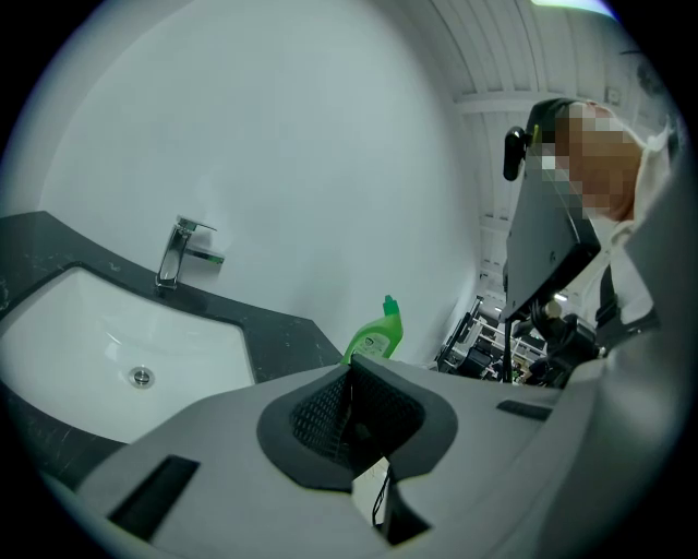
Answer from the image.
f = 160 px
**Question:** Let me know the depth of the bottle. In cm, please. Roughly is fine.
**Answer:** 32 centimetres

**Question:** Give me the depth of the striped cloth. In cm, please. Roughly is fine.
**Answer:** I don't see the striped cloth anywhere in the frame.

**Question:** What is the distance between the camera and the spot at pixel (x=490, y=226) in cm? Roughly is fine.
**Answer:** 198 centimetres

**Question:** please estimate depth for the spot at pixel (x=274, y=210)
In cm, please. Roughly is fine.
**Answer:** 44 centimetres

